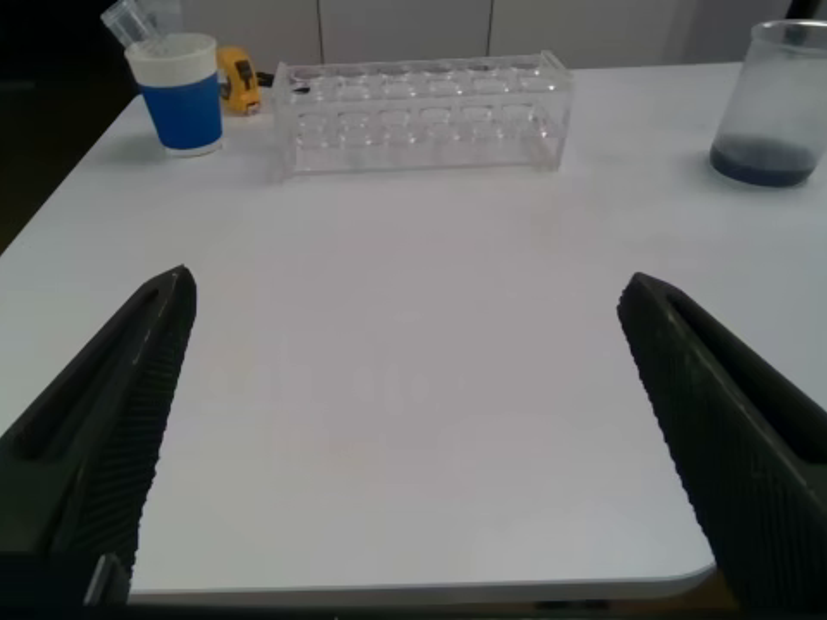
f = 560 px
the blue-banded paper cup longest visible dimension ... 10.6 cm
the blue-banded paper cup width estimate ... 6.5 cm
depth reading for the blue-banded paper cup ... 46.2 cm
